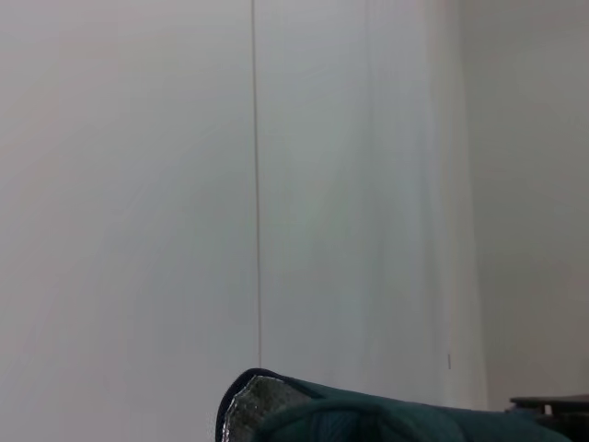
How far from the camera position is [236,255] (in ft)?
1.99

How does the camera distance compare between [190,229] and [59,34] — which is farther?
[190,229]

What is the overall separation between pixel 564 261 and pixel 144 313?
1265 millimetres

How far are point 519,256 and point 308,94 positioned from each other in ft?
3.13

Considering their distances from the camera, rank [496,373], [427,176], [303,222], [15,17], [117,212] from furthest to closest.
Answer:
[496,373] → [427,176] → [303,222] → [117,212] → [15,17]

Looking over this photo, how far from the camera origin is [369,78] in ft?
3.23

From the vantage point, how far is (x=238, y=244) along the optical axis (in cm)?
61.3

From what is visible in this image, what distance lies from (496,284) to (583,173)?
1.169 feet

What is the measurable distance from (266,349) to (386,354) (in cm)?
35.4

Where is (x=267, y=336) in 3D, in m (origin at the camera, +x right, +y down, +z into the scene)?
(-0.024, 0.130, 0.643)

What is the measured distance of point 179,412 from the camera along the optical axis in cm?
51.2

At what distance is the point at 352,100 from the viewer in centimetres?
91.1

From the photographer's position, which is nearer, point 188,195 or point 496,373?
point 188,195

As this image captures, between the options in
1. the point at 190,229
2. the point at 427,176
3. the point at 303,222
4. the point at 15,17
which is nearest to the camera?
the point at 15,17

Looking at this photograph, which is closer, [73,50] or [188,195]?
[73,50]

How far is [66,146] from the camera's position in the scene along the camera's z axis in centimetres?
43.8

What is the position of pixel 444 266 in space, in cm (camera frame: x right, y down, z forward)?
(35.2, 9.7, 126.6)

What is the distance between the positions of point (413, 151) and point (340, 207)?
38.0 centimetres

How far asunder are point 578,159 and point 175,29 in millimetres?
1242

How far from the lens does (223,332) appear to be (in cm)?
57.5

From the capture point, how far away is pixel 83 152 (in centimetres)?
45.1

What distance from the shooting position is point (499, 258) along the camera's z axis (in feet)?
4.99

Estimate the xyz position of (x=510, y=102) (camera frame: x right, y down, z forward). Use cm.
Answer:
(61.1, -33.4, 155.8)
